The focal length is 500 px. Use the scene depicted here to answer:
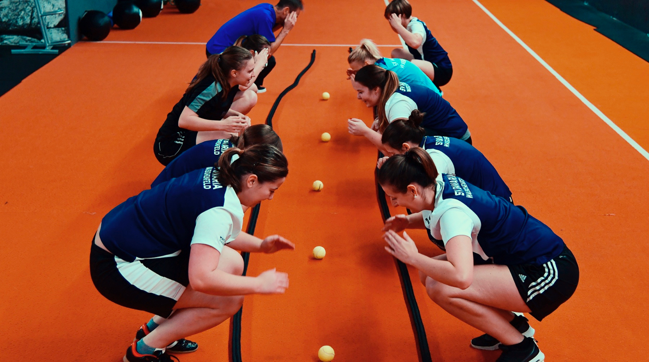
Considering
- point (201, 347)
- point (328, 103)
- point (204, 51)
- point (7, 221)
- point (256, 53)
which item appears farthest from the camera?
point (204, 51)

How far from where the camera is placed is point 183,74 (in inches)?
253

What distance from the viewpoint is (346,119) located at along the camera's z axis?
5.33 metres

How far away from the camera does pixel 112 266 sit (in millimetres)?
2203

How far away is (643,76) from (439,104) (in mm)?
4200

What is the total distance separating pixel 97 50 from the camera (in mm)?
7195

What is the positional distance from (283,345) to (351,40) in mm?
6062

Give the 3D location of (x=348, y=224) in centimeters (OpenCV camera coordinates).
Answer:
(18, 33, 370)

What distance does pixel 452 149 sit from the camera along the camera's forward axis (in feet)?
10.0

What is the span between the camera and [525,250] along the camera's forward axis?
239cm

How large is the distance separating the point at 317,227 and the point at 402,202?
4.40 ft

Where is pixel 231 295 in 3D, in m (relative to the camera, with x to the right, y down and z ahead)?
(-0.42, 0.51, 2.21)

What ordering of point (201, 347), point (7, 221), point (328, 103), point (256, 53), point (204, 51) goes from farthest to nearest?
point (204, 51)
point (328, 103)
point (256, 53)
point (7, 221)
point (201, 347)

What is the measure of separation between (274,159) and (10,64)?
6073 mm

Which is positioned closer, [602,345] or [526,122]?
[602,345]

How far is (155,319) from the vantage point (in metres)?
2.54

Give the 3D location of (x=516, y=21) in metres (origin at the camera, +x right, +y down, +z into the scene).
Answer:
(3.42, -2.85, 8.82)

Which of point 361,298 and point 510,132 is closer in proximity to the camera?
point 361,298

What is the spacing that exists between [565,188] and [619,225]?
55cm

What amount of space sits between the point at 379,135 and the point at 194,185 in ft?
6.28

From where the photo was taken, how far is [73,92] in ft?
19.0

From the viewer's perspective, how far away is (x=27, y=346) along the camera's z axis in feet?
8.64

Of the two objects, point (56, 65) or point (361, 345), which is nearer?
point (361, 345)
